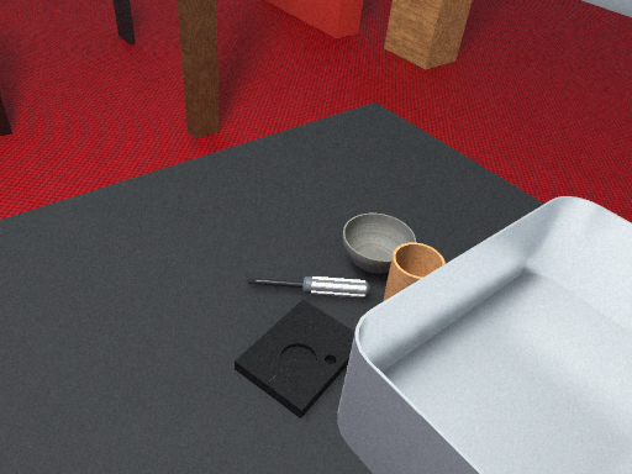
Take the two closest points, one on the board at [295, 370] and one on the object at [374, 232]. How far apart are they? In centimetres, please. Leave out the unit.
8.0
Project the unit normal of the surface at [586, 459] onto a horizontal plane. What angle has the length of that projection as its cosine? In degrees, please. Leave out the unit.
90
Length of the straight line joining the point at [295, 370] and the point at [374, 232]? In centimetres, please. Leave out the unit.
23.6
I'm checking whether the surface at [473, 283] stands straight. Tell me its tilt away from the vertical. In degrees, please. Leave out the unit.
0
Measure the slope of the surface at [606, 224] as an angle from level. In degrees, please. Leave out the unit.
90
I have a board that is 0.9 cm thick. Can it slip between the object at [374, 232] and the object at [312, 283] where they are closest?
Yes.
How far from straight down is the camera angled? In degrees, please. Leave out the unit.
49
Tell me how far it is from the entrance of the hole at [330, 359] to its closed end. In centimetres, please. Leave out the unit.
0.9
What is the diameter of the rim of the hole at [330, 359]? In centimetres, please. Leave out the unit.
1.2
